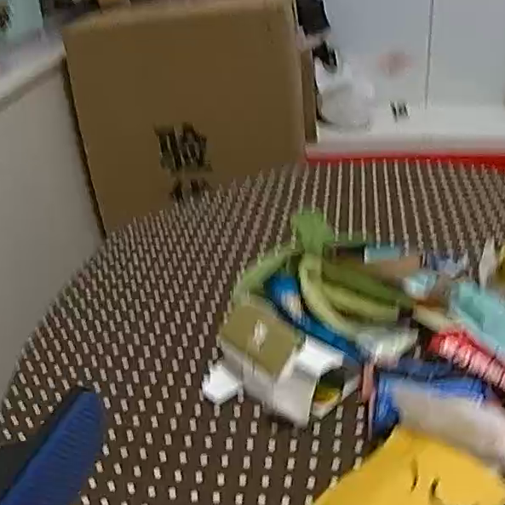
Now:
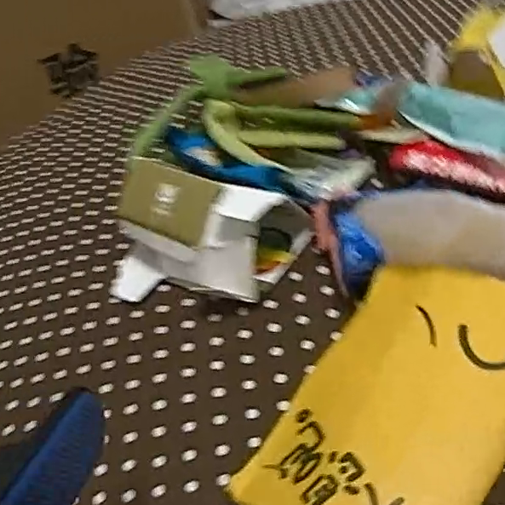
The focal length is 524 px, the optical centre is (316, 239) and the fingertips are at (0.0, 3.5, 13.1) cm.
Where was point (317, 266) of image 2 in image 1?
[356, 411]
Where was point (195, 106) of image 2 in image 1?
[293, 258]
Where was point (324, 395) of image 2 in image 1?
[337, 501]
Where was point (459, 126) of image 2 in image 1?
[487, 326]
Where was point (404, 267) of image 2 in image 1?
[411, 433]
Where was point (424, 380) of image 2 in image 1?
out of view
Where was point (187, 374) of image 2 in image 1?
[246, 465]
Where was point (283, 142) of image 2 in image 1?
[354, 305]
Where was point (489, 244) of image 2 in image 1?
[469, 431]
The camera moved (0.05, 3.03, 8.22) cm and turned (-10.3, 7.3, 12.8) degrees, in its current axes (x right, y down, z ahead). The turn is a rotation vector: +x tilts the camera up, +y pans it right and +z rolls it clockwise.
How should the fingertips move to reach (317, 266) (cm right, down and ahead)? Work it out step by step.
Match in image 1: (356, 411)
Lens distortion: too large to triangulate
Estimated depth: about 22.9 cm
Right of the camera = (x - centre x) * depth / focal length = (317 - 316) * 22.9 / 524 = 0.0 cm
Down from the camera = (y - centre y) * depth / focal length = (266 - 239) * 22.9 / 524 = 1.2 cm
From the fingertips = (right, down, depth) - fingertips = (0.0, 1.2, 22.9) - (0.0, 3.5, 13.1) = (0.0, -2.3, 9.8) cm
Between the fingers? no
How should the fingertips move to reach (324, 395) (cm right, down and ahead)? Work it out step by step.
Match in image 1: (337, 501)
Lens distortion: too large to triangulate
Estimated depth: about 14.6 cm
Right of the camera: about 0.3 cm
Down from the camera: about 4.5 cm
From the fingertips = (right, down, depth) - fingertips = (0.3, 4.5, 14.6) - (0.0, 3.5, 13.1) = (0.3, 1.0, 1.5) cm
Between the fingers? maybe
